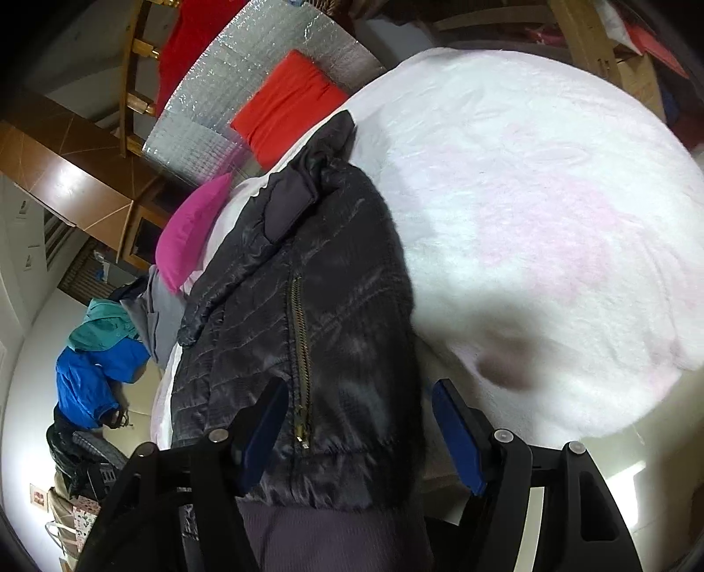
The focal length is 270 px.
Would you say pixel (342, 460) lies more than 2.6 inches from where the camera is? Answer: Yes.
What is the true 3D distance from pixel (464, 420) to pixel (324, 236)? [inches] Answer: ~7.2 inches.
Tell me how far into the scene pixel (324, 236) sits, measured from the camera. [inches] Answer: ~8.7 inches.
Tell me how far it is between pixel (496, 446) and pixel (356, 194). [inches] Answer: ~8.0 inches.
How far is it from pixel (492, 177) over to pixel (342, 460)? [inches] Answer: ~7.8 inches.
